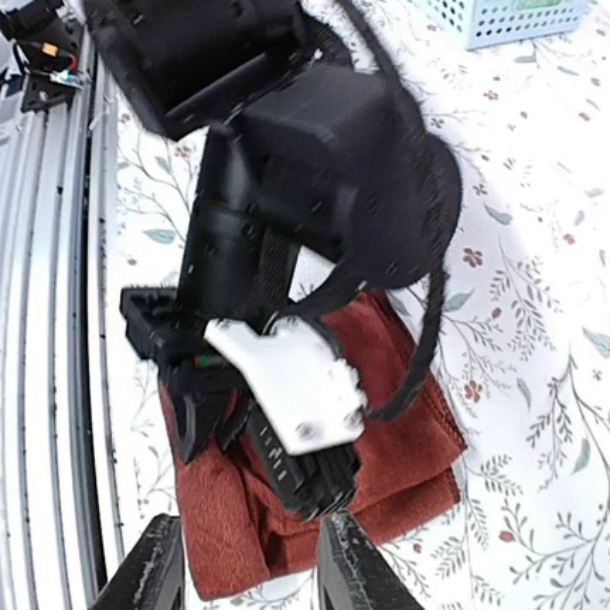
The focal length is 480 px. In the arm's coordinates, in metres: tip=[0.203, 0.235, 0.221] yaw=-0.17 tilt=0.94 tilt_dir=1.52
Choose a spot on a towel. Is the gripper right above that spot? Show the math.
Towel: pixel (246, 542)
Spot straight below the gripper: (303, 523)
Gap right in the picture ≈ -0.030 m
Gap up in the picture ≈ -0.010 m
Picture right, in the arm's axes = (cos(yaw), sin(yaw)) = (cos(-0.17), sin(-0.17)) = (0.986, -0.169)
Picture up, in the arm's axes = (-sin(yaw), cos(yaw)) = (0.169, 0.986)
Move = gap right × picture right + gap up × picture up = -0.030 × (0.986, -0.169) + (-0.010) × (0.169, 0.986) = (-0.031, -0.005) m
Goal = tip + move = (0.203, 0.235) + (-0.031, -0.005) = (0.172, 0.230) m
Length of the move = √((-0.031)² + (-0.005)²) = 0.031 m
Lined up (within 0.02 m)? 0.031 ≥ 0.02, so no
